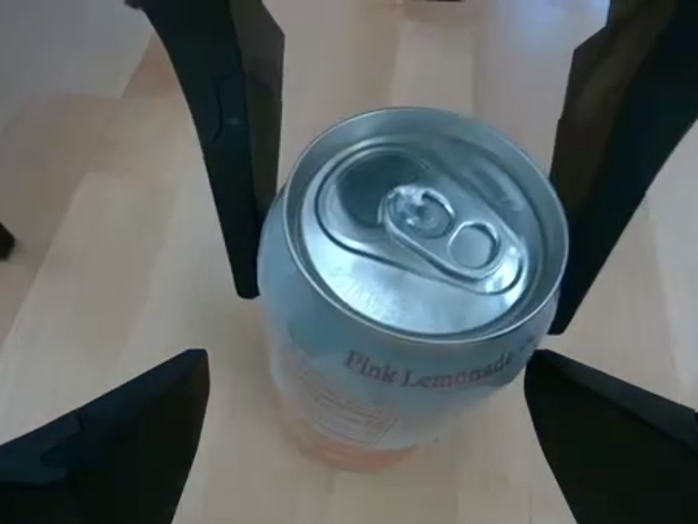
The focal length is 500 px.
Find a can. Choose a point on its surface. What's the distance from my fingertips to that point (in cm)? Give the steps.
Where the fingertips would meet: pixel (361, 370), depth: about 11.0 cm
Can: pixel (412, 259), depth: about 9.7 cm
Ahead = object depth - fingertip depth = 9.7 - 11.0 = -1.3 cm
Right of the fingertips: about 0.9 cm
Down from the fingertips: about -2.4 cm
Distance = sqrt(ahead^2 + right^2 + down^2) = sqrt((-1.3)^2 + 0.9^2 + (-2.4)^2) = 2.9 cm
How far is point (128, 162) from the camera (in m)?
0.244
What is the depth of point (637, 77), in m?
0.093
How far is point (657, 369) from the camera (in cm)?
21.6
